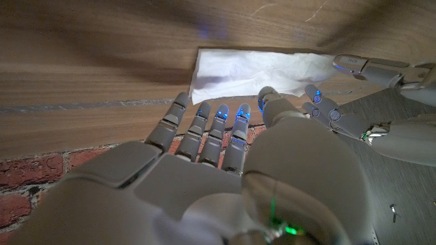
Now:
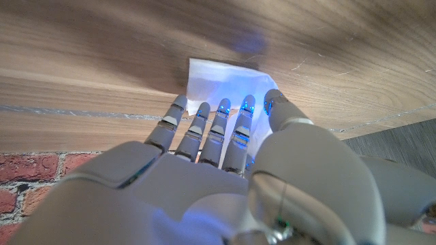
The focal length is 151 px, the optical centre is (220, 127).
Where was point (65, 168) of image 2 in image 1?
[71, 166]
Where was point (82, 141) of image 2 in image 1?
[82, 137]
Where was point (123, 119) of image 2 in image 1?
[119, 107]
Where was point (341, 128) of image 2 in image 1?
[349, 90]
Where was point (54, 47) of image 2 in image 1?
[12, 23]
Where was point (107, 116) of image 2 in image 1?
[102, 106]
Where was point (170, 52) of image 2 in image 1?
[160, 12]
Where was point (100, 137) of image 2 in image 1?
[99, 130]
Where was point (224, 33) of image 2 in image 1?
out of view
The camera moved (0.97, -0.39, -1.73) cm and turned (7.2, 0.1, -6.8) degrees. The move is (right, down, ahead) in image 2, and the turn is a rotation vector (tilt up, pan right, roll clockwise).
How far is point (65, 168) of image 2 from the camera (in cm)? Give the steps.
In image 1: (71, 166)
Lens distortion: small
Corrected for the turn = (71, 166) rotated by (-7.2, -0.1, 6.8) degrees = (61, 168)
Parallax in x = 61 - 65 = -4 px, too small to triangulate
Depth by eye ~ 37.8 cm
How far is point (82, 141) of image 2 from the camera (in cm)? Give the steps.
In image 1: (82, 137)
Lens distortion: small
Corrected for the turn = (82, 137) rotated by (-7.2, -0.1, 6.8) degrees = (79, 140)
Parallax in x = 79 - 82 = -3 px, too small to triangulate
Depth by eye ~ 33.0 cm
